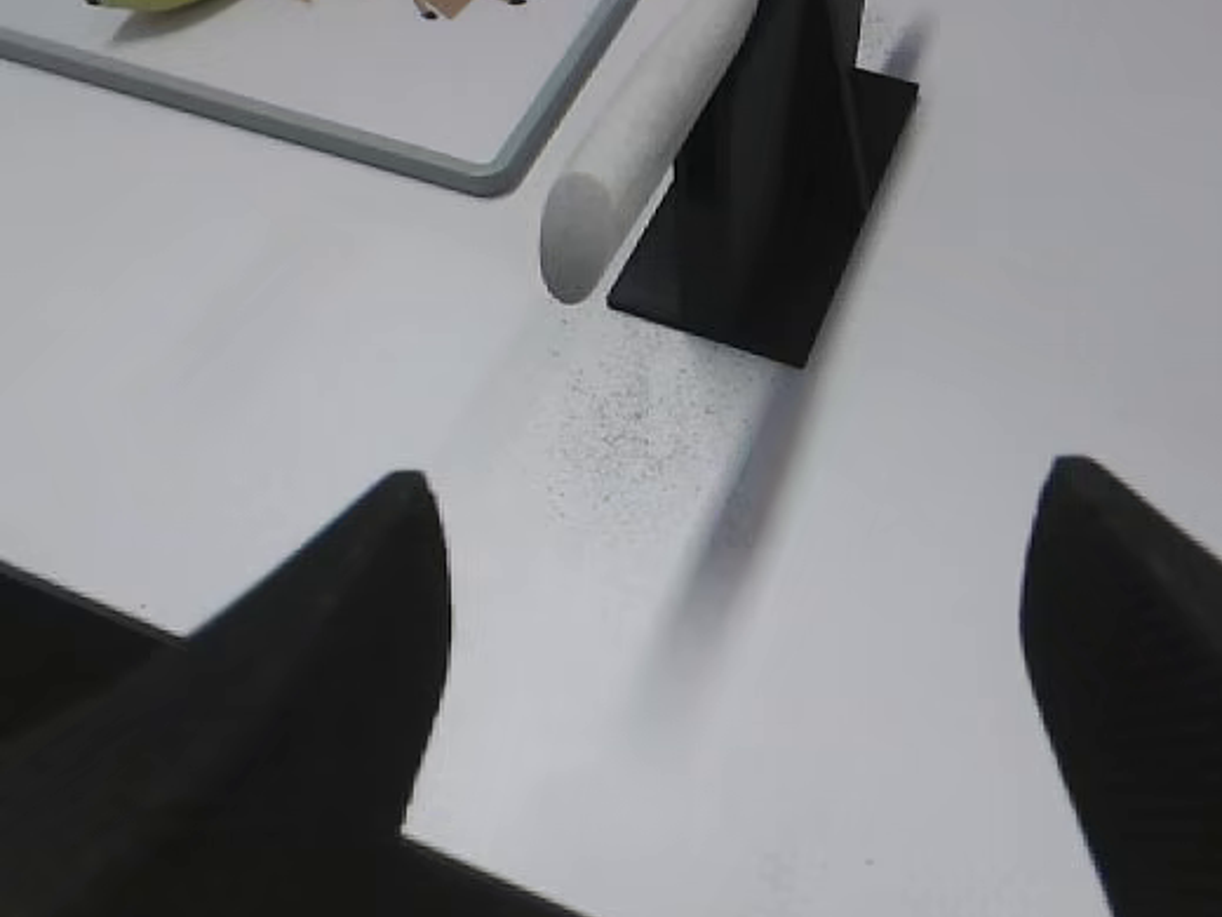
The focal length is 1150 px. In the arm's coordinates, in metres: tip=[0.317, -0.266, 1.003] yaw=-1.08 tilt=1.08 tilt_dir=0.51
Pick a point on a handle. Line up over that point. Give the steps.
Handle: pixel (623, 158)
Where the gripper would land: below the picture
Error right in the picture ≈ -0.029 m
Error up in the picture ≈ 0.141 m
Picture right, in the arm's axes = (cos(yaw), sin(yaw)) = (cos(-1.08), sin(-1.08)) = (0.471, -0.882)
Picture up, in the arm's axes = (-sin(yaw), cos(yaw)) = (0.882, 0.471)
Move = error right × picture right + error up × picture up = -0.029 × (0.471, -0.882) + 0.141 × (0.882, 0.471) = (0.111, 0.092) m
Target = tip + move = (0.317, -0.266) + (0.111, 0.092) = (0.428, -0.174) m
Distance to move = √(0.111² + 0.092²) = 0.144 m
Lined up before moving (within 0.02 m)? 0.144 ≥ 0.02, so no
